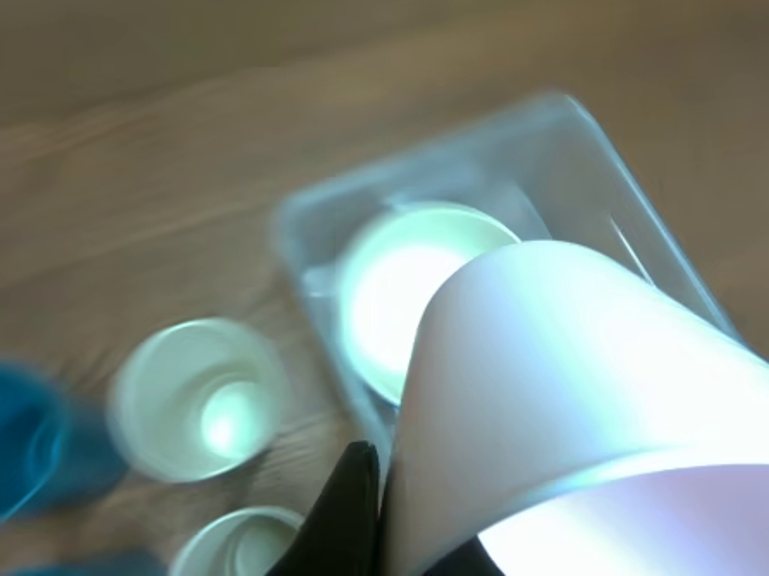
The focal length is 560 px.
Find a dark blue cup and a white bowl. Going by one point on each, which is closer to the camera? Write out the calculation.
Dark blue cup: pixel (2, 453), depth ≈ 37.8 cm
White bowl: pixel (422, 239), depth ≈ 47.3 cm
Depths: 37.8 < 47.3
Answer: dark blue cup
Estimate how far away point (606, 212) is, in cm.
51.8
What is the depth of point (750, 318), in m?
0.573
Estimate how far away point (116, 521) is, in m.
0.444
